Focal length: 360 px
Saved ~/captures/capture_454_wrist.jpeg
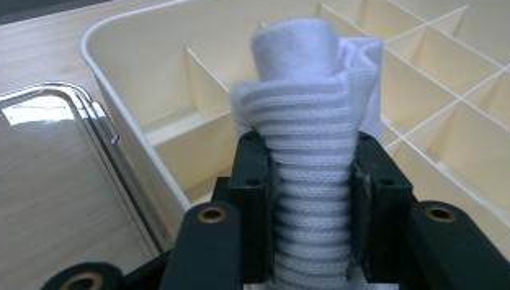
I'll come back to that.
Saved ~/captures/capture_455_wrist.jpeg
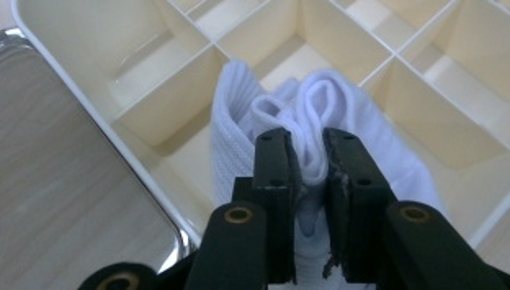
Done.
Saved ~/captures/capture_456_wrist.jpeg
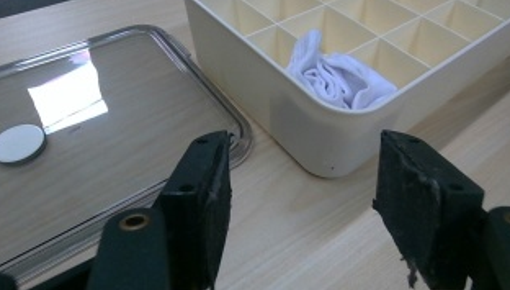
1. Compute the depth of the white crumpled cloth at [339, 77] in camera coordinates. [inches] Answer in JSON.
{"answer_in": 8.5}
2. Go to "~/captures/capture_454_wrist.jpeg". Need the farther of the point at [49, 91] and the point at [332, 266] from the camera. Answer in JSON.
{"answer": "point at [49, 91]"}
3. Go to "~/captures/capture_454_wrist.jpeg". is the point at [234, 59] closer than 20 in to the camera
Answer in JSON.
{"answer": true}
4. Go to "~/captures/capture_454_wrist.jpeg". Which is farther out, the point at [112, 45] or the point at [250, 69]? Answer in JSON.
{"answer": "point at [250, 69]"}
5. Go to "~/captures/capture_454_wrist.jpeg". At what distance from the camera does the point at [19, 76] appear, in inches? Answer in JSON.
{"answer_in": 10.5}
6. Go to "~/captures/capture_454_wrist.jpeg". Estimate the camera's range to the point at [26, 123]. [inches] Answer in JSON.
{"answer_in": 9.3}
